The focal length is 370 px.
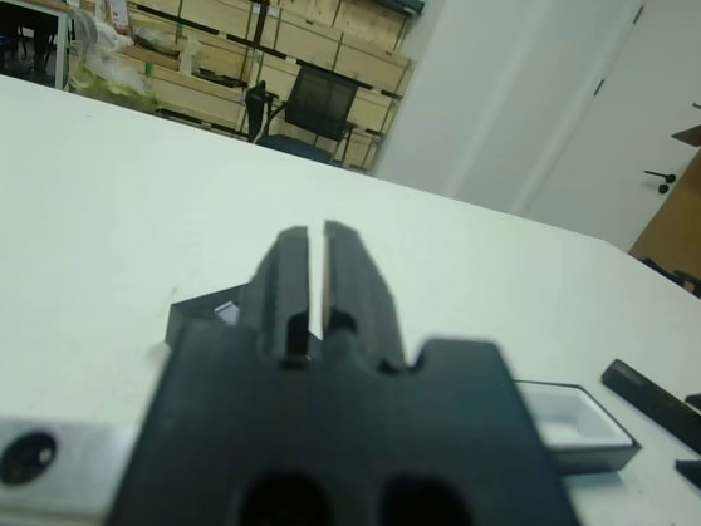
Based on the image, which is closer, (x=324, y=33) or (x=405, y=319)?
(x=405, y=319)

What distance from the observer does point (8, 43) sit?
2.846 m

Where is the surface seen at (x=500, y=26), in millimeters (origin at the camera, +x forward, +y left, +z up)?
(2547, -986, 1563)

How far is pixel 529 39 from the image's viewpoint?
2.603 metres

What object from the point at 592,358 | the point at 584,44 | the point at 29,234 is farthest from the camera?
the point at 584,44

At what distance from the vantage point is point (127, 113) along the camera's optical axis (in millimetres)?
554

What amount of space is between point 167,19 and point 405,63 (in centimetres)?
169.1

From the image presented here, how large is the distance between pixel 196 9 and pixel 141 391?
3.058 meters

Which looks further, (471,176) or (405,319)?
(471,176)

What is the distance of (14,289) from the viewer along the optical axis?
0.603 feet

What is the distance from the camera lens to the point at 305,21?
2.536m

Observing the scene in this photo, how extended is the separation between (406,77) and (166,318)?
9.592 ft

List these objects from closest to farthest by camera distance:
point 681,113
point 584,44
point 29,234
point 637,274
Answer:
1. point 29,234
2. point 637,274
3. point 681,113
4. point 584,44

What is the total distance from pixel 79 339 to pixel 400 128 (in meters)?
2.853

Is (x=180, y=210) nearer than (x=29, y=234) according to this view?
No

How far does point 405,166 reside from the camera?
292.1 centimetres

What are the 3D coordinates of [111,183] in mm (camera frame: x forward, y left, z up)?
(331, 226, 75)

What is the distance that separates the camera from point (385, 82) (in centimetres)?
278.3

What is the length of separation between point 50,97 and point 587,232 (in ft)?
9.553

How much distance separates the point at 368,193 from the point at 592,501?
48.2 centimetres

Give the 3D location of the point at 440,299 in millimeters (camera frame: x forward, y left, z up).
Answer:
(359, -84, -34)

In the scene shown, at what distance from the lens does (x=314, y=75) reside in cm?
239.3

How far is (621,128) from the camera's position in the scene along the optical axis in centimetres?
255.6
